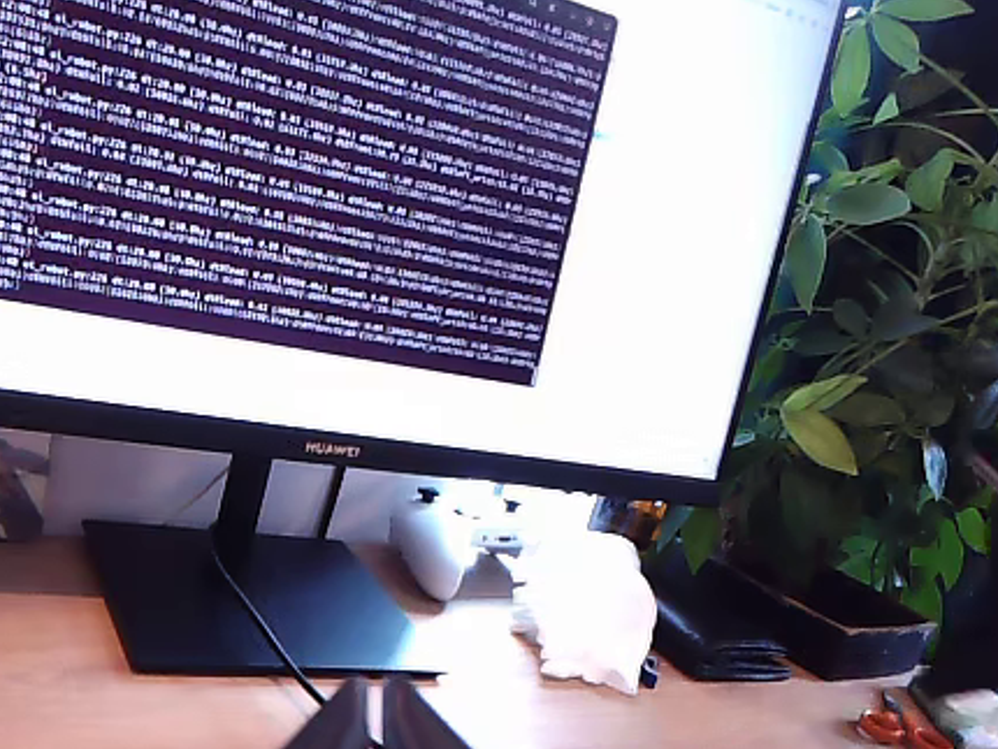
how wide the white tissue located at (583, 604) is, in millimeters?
Best guess: 90 mm.
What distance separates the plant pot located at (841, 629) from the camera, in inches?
28.9 in, roughly.
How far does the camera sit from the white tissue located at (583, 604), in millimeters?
Close to 675 mm.
